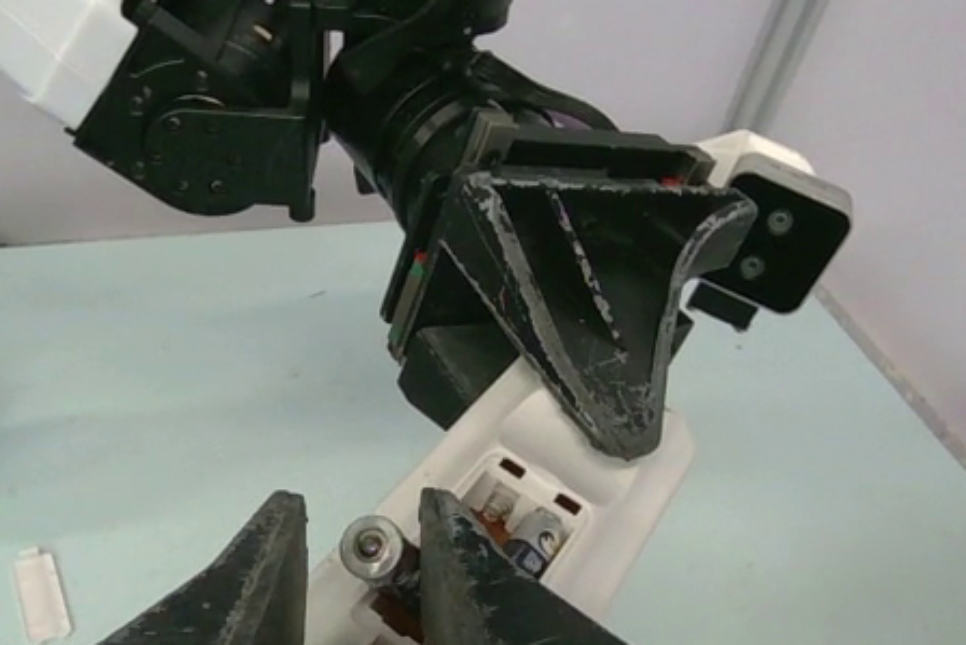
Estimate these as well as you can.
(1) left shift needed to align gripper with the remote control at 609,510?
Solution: no
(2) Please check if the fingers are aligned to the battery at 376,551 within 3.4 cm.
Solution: yes
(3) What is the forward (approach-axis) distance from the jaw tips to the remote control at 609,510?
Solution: 0.9 in
